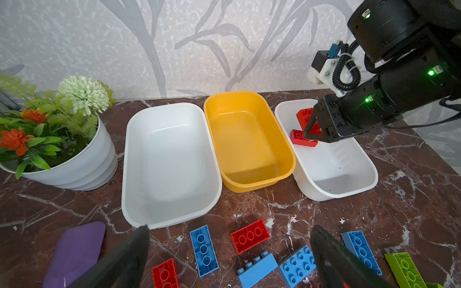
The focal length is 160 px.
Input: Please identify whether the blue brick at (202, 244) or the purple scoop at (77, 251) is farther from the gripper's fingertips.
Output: purple scoop
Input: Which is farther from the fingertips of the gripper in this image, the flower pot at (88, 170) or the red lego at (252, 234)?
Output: flower pot
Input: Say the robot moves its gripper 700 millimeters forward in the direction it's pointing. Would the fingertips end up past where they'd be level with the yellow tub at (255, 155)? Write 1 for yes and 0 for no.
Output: 1
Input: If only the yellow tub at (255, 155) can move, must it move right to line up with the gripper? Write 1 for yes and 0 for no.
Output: 0
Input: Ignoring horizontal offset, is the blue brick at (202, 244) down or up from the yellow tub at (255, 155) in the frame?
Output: down
